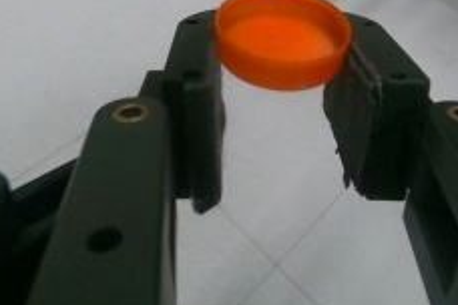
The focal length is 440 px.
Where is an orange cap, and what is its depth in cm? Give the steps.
Pixel: (282, 37)
Edge pixels: (217, 40), (350, 40)
Apparent span = 350 − 217 = 133 px
True span ≈ 3.1 cm
Depth = focal length × true span / apparent span = 440 × 3.1 / 133 = 10.3 cm
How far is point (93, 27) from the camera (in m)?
0.221
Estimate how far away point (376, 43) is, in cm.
10.0
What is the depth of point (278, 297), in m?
0.152
